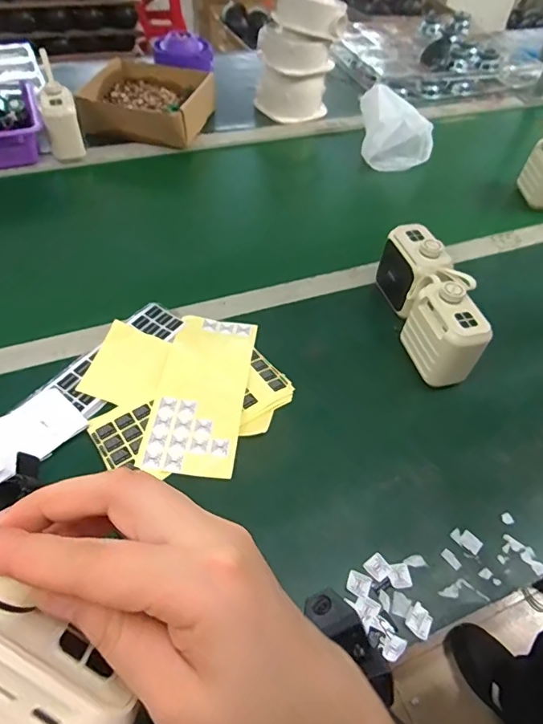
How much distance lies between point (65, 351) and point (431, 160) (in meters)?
0.748

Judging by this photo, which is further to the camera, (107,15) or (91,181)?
(107,15)

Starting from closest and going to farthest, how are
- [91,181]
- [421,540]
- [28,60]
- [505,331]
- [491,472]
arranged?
[421,540]
[491,472]
[505,331]
[91,181]
[28,60]

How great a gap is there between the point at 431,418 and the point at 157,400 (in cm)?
30.4

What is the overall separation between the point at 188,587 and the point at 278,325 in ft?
1.508

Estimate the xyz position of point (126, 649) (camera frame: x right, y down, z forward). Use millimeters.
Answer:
(-45, 89, 142)

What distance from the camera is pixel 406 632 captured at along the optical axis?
37.4cm

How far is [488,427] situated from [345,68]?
106.4 cm

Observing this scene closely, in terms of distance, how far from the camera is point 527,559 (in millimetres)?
416

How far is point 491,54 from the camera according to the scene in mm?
1093

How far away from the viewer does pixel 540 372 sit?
554 millimetres

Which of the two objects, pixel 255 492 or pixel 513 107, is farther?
pixel 513 107

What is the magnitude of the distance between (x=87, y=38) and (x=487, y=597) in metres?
2.627

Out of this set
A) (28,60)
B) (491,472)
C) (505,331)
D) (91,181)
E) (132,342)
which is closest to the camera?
(491,472)

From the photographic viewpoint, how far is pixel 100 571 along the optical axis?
0.134 m

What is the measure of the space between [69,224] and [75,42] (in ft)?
6.197

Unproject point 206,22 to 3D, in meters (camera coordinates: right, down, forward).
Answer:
(-0.254, -1.335, 1.803)

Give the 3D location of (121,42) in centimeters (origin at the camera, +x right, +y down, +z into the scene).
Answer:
(-71.0, -151.3, 217.3)

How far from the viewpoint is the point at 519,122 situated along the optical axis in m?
1.123

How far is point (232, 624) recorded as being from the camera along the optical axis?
0.132 metres

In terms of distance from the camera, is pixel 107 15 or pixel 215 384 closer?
pixel 215 384

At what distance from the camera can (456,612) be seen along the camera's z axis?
387 millimetres

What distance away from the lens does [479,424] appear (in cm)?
51.1
